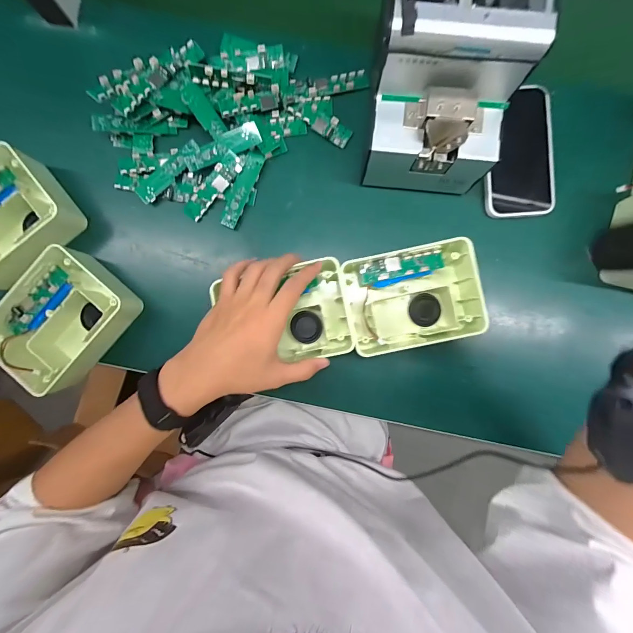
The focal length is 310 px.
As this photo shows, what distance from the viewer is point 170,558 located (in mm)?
232

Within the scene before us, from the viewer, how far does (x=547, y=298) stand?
36.9 cm

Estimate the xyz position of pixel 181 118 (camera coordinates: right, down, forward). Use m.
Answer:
(-0.163, -0.239, 0.380)

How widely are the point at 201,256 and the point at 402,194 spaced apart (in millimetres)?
257

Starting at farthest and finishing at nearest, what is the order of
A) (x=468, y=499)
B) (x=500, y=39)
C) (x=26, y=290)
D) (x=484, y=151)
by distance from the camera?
(x=468, y=499), (x=26, y=290), (x=484, y=151), (x=500, y=39)

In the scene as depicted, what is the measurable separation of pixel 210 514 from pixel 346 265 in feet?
0.892

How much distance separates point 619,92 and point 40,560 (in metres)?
0.762

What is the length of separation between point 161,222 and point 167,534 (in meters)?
0.330

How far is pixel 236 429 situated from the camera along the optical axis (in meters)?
0.440

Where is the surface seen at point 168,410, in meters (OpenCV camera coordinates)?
(-0.135, 0.086, 0.287)

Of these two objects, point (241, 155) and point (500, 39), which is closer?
point (500, 39)

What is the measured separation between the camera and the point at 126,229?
399 mm

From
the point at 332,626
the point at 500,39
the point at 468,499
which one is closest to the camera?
the point at 332,626

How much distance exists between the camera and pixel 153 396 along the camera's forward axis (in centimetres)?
29.2

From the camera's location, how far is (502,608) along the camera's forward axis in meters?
0.210

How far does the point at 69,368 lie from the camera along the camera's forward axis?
343mm

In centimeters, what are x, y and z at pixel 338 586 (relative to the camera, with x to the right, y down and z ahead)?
(1.5, 18.1, 21.1)

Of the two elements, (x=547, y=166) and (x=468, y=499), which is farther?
(x=468, y=499)

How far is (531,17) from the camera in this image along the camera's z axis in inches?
9.21

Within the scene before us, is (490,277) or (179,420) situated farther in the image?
(490,277)

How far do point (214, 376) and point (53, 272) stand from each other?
244mm

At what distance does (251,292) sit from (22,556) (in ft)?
0.923

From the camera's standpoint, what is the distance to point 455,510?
44.2 cm
